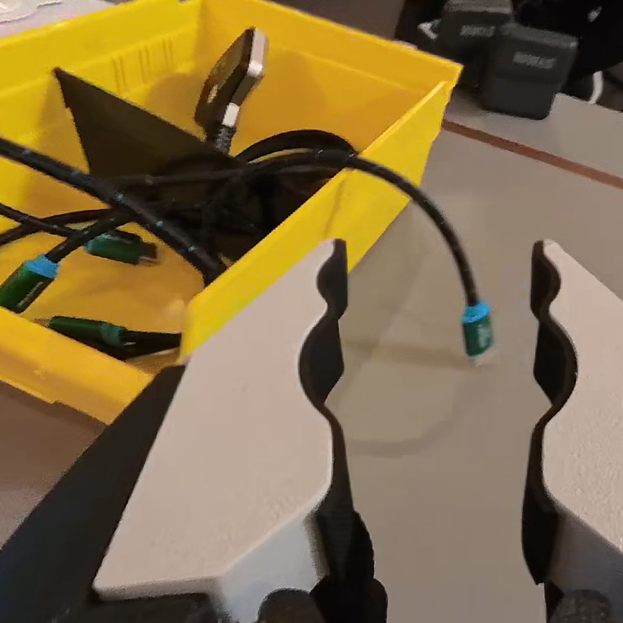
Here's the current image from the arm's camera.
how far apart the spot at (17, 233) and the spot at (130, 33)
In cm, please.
15.5 cm

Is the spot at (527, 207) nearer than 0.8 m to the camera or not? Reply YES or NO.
YES

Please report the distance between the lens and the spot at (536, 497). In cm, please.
7.2 cm

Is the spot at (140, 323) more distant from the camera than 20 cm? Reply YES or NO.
YES

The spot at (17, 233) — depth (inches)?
14.0 in

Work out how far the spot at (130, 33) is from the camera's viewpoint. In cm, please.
40.8 cm

